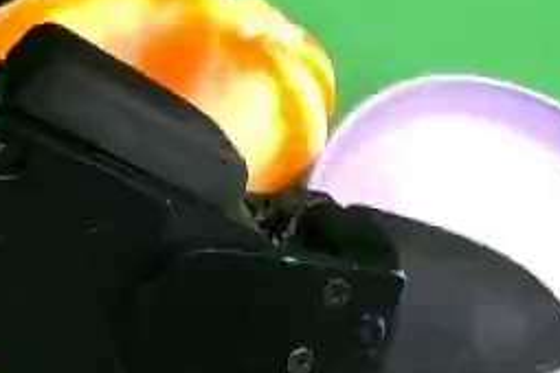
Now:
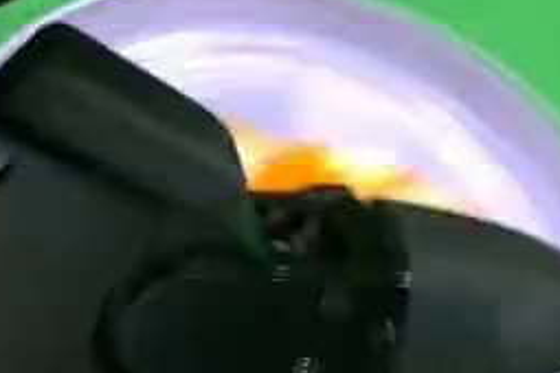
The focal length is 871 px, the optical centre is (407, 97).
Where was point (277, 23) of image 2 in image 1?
[546, 135]
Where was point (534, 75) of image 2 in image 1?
out of view
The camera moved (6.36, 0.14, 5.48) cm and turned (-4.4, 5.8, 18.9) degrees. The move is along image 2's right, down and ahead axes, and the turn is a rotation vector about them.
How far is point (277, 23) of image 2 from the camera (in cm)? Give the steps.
Same point in image 1: (546, 135)
Lens distortion: small
Without the rotation = (546, 135) rotated by (4.4, -5.8, -18.9) degrees = (452, 37)
Disparity in x = 452 − 277 = 175 px
Pixels from centre = 452 − 407 = 45 px
Depth = (focal length × move right − pixels from centre × move ahead) ÷ disparity = (871 × 6.36 − 45 × 5.48) ÷ 175 = (5539.56 − 246.6) ÷ 175 = 5292.96 ÷ 175 = 30.2 cm
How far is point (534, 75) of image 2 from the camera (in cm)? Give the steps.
Same point in image 1: out of view, so can't triangulate
Depth ≈ 36.0 cm
